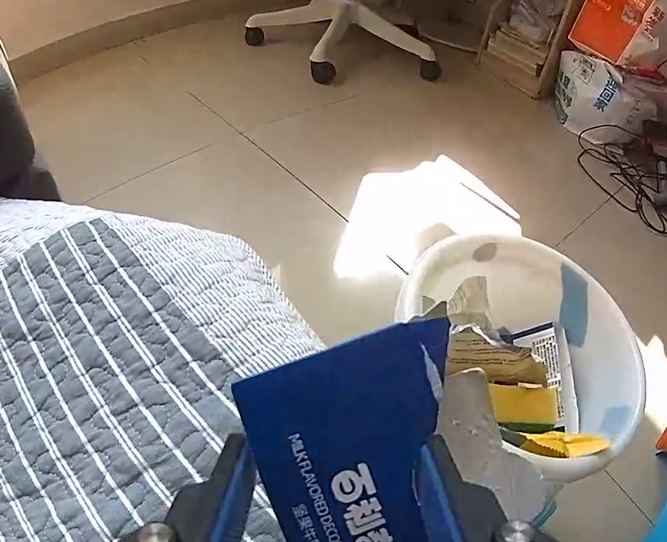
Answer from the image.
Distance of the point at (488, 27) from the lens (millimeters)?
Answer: About 1179 millimeters.
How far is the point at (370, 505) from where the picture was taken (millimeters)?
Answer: About 103 millimeters.
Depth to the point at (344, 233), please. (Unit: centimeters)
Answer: About 78.9 centimeters.
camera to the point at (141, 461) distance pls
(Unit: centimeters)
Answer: About 22.6 centimeters.
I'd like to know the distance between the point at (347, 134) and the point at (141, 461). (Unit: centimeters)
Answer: About 87.1 centimeters.
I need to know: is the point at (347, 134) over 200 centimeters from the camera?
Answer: No.
